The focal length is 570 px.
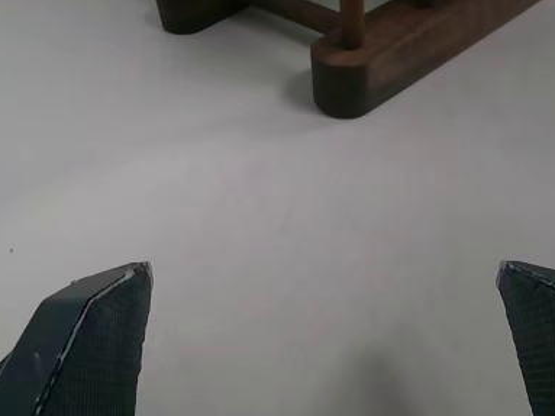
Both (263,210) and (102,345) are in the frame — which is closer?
(102,345)

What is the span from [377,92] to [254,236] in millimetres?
69

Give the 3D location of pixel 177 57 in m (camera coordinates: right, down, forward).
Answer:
(-0.040, -0.060, 0.229)

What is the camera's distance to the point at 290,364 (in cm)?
12.5

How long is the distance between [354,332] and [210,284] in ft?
0.124

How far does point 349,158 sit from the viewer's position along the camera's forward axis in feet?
0.573

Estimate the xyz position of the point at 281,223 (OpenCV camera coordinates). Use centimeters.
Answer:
(0.1, 0.5, 15.6)

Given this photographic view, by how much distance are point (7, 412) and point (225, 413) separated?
0.064m

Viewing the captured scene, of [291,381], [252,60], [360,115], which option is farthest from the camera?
[252,60]

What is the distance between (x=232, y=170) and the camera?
0.575 feet

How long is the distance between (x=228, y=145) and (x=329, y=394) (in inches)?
3.65

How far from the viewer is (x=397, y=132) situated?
7.17 inches

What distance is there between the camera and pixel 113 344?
8.2 centimetres

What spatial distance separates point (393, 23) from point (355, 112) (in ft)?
0.113

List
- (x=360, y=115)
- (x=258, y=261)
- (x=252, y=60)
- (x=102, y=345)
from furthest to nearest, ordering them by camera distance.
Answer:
(x=252, y=60), (x=360, y=115), (x=258, y=261), (x=102, y=345)

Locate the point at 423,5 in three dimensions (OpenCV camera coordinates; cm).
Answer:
(5.1, -7.0, 20.0)

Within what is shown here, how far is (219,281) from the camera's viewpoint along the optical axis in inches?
5.65

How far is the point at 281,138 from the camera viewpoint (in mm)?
185

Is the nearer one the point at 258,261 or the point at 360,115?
the point at 258,261

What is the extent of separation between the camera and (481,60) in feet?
0.683

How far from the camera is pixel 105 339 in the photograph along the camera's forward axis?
0.079 meters

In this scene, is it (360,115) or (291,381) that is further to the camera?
(360,115)
